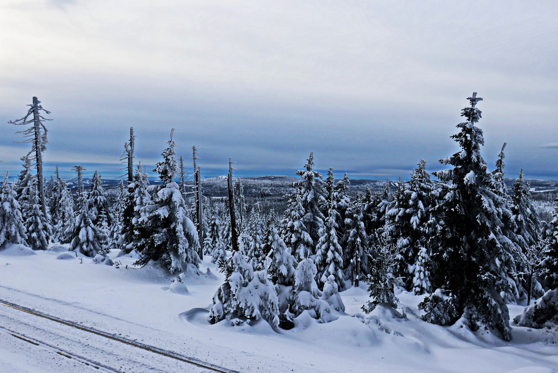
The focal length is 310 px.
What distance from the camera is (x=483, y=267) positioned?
659 inches

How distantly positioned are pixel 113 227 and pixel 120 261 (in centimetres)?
2596

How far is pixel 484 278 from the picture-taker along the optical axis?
16125mm

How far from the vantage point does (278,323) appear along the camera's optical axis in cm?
1409

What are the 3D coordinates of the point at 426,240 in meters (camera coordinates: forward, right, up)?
(25.08, 11.77, -4.26)

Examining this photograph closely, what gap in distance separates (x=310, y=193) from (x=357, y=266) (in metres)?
10.3

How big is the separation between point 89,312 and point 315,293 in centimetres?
1044

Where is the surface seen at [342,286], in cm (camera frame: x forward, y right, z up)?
(3120, 634, -991)

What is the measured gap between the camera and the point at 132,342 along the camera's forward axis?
36.7ft

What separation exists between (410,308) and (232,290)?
1291 cm

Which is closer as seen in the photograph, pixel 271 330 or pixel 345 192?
pixel 271 330

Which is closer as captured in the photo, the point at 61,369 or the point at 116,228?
the point at 61,369

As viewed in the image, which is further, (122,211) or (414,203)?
(122,211)

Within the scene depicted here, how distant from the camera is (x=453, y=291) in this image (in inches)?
684

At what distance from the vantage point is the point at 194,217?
54.2 m

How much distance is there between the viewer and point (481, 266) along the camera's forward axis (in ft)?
55.0

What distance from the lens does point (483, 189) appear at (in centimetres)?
1725

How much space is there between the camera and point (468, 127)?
17.0 m

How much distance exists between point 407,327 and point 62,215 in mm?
53888

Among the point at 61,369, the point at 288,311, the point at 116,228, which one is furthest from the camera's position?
the point at 116,228

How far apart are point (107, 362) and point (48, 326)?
3.84 metres

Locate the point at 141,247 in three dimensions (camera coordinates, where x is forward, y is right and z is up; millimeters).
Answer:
(23891, -10432, -4660)

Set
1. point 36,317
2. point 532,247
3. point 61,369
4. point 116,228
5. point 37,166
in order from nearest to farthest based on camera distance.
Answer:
1. point 61,369
2. point 36,317
3. point 532,247
4. point 37,166
5. point 116,228
